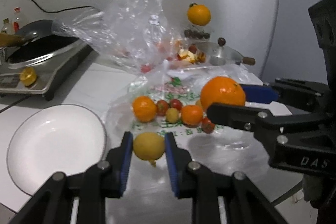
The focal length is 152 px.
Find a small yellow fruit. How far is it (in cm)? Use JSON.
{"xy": [149, 146], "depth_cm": 11.0}
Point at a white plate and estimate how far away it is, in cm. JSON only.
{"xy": [25, 162], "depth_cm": 16.6}
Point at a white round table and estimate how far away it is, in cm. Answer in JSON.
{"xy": [143, 211], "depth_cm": 14.5}
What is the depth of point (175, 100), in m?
0.285
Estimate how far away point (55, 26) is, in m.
0.380
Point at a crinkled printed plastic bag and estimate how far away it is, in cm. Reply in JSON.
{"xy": [173, 88], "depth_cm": 31.9}
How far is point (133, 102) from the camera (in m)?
0.260
